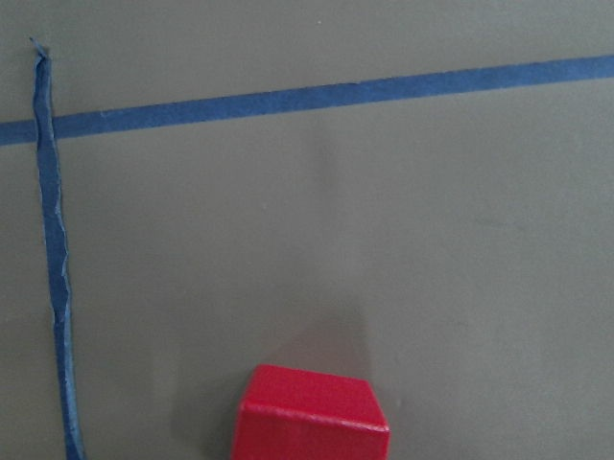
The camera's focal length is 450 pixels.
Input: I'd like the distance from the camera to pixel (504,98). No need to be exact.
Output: About 0.20 metres.
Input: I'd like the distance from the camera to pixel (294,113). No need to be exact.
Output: About 0.20 metres.
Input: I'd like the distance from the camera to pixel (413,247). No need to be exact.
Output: About 0.20 metres.
